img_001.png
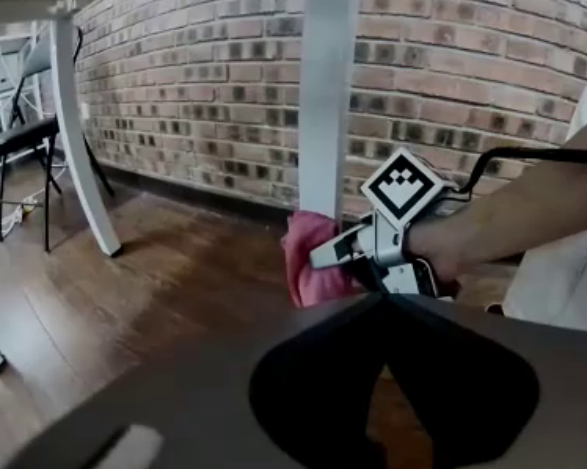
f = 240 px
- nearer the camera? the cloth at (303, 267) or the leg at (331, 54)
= leg
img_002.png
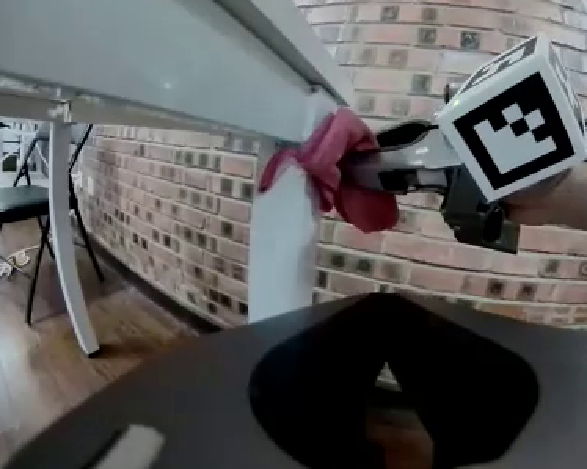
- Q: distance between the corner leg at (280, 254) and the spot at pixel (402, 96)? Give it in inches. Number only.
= 16.6
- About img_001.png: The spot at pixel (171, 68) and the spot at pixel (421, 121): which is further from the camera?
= spot at pixel (171, 68)
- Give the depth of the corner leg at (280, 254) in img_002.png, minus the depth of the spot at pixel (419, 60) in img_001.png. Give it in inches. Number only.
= -6.5
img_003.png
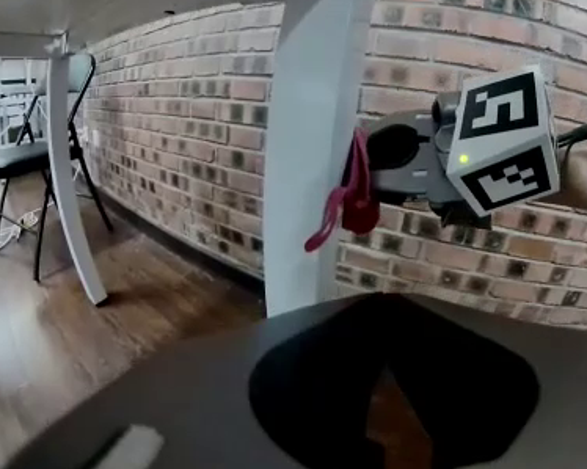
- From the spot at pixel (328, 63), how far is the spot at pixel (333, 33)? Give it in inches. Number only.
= 0.7
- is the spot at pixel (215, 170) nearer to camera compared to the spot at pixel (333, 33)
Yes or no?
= No.
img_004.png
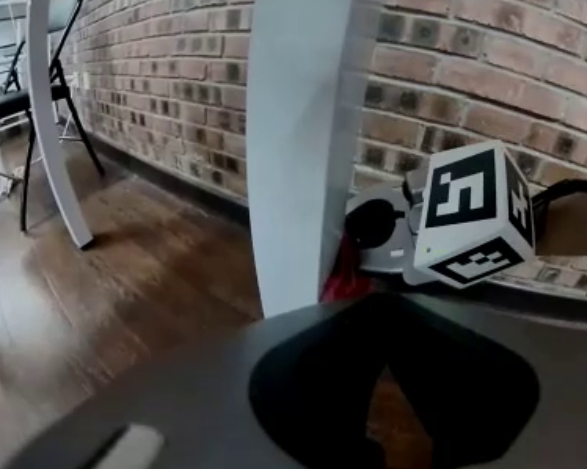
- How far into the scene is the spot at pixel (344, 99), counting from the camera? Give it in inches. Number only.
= 3.8
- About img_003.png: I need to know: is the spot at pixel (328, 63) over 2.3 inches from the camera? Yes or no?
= Yes.
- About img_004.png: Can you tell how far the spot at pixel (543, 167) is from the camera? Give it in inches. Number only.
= 9.7
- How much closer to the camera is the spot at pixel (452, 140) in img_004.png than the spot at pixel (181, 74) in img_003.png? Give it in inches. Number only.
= 13.1
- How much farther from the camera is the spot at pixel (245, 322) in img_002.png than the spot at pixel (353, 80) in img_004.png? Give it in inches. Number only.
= 26.6
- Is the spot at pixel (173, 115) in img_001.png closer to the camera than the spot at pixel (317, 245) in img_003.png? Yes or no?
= No.
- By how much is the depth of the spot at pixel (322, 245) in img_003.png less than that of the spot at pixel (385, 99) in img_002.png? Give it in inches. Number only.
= 9.7
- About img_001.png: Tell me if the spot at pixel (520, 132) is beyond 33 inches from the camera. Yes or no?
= No.
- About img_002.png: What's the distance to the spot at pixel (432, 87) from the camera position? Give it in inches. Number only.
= 14.2
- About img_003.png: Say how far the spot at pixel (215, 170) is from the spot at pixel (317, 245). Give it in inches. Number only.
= 24.2
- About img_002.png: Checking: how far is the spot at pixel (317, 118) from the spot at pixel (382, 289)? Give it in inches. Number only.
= 17.9
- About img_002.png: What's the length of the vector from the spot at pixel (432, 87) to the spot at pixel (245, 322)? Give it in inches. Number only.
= 32.5
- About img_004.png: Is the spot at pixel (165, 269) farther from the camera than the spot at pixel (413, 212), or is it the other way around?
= spot at pixel (165, 269)
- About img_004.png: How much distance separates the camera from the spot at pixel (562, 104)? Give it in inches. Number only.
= 6.8
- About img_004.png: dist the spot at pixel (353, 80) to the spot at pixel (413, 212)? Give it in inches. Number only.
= 4.7
